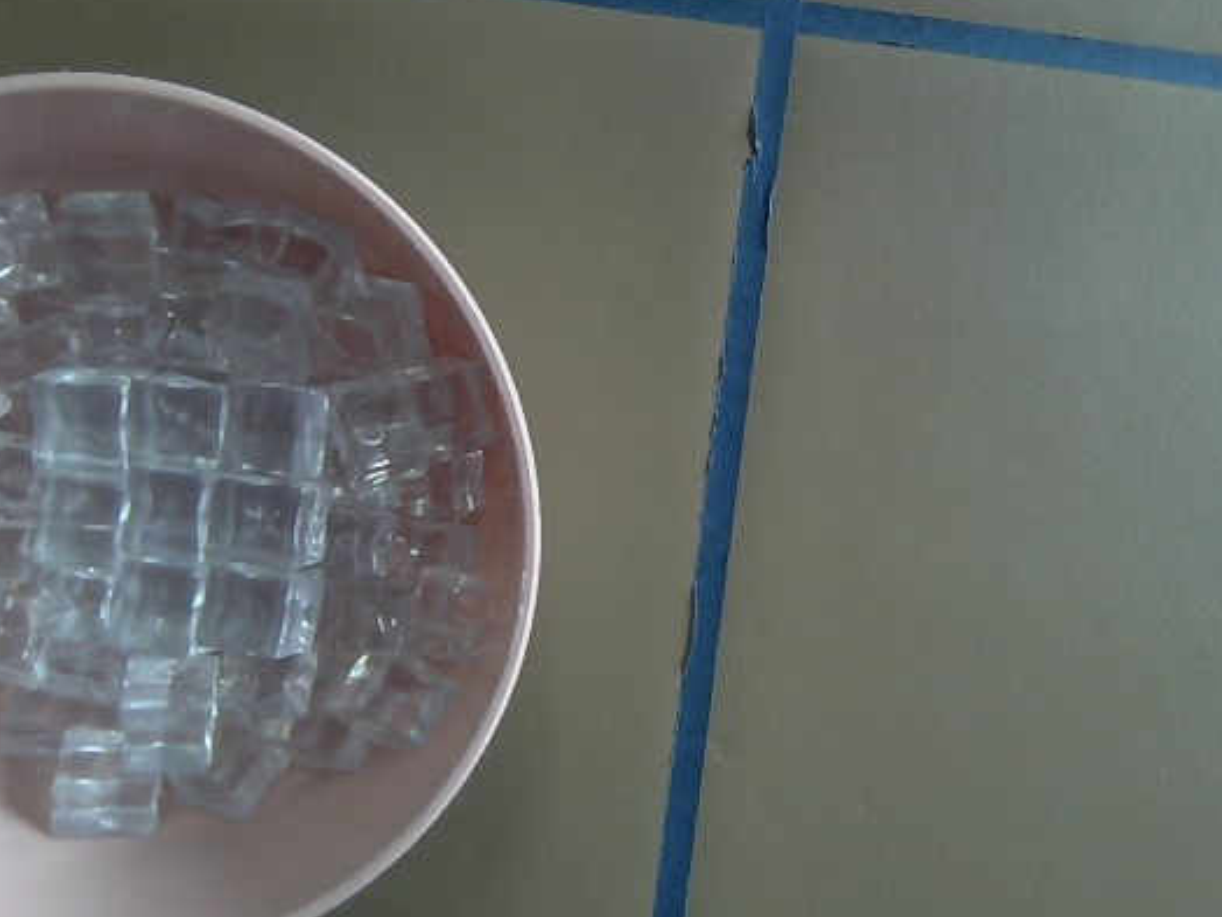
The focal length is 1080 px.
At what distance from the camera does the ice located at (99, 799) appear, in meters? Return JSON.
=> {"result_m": 0.282}
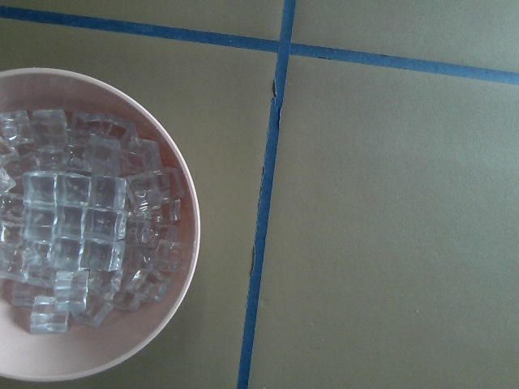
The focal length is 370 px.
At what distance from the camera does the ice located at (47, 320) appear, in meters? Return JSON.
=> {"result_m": 0.282}
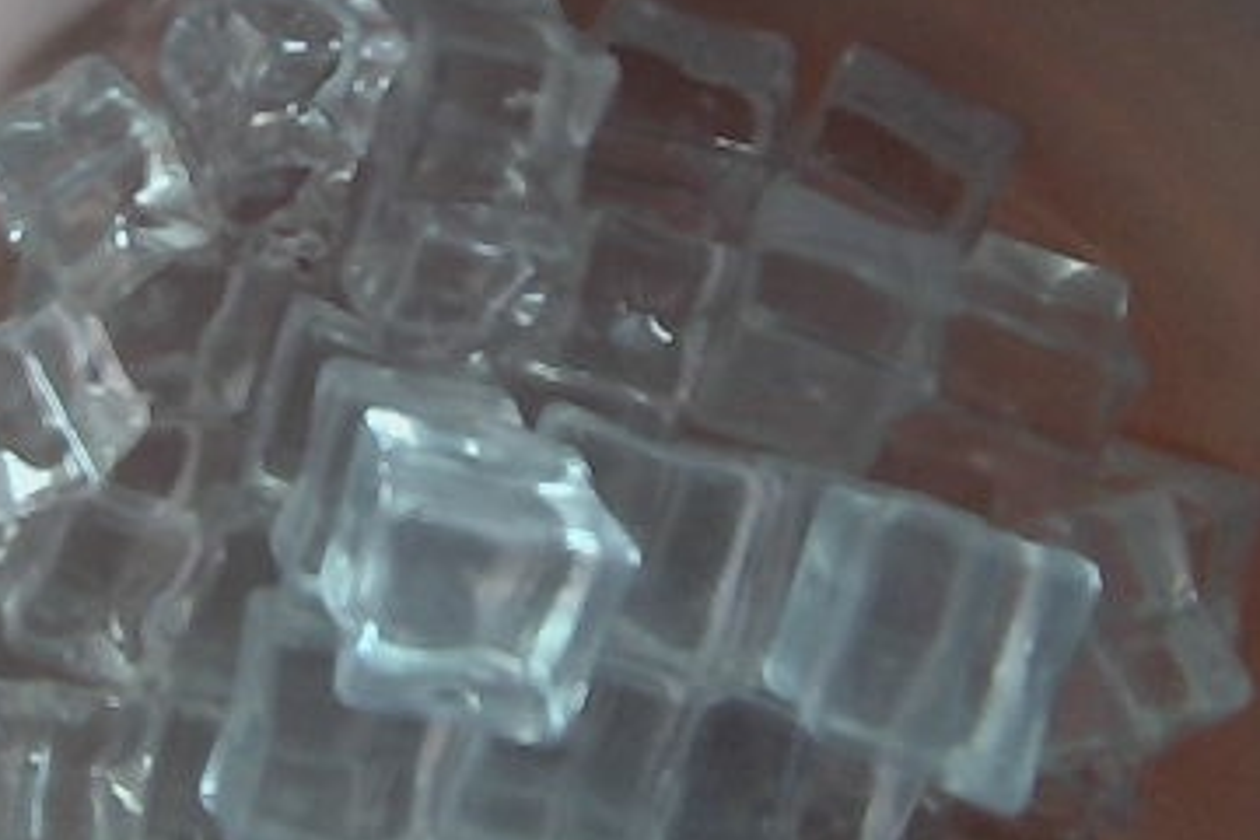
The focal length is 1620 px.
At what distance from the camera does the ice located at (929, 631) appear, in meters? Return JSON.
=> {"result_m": 0.148}
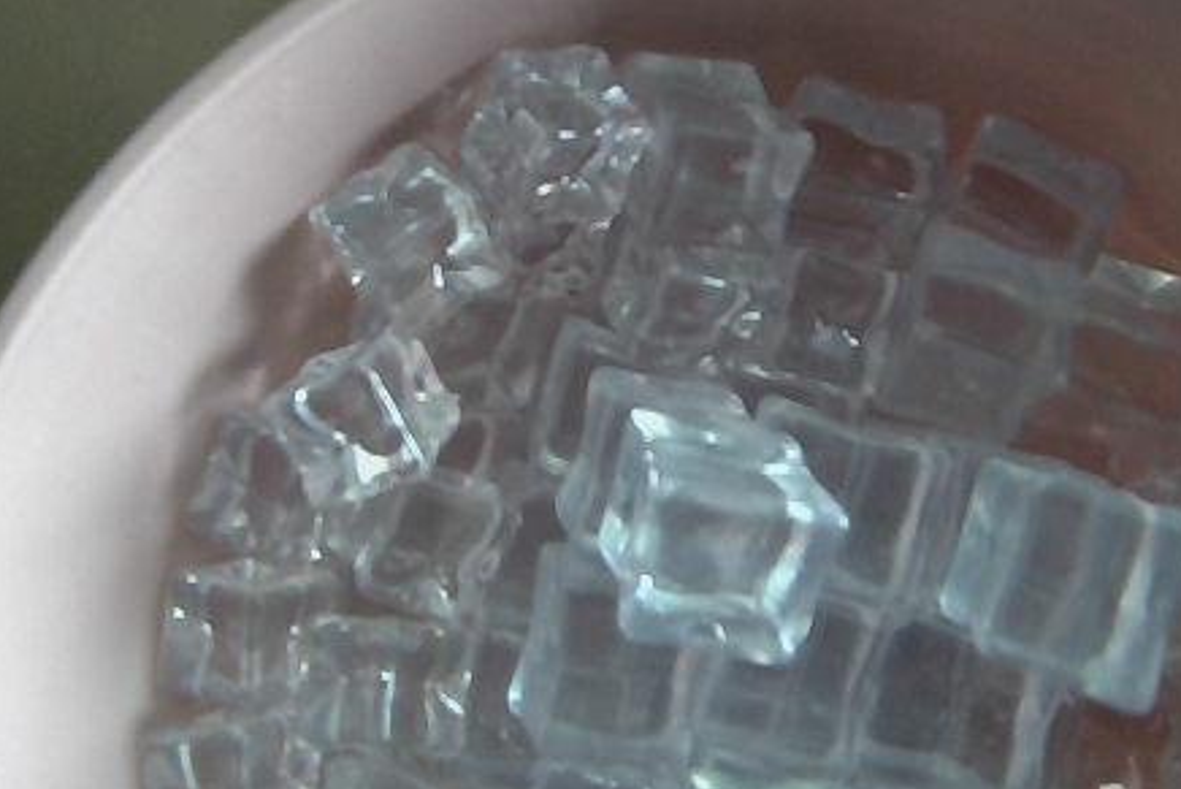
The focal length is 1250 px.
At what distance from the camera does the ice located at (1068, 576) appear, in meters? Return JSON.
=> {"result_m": 0.151}
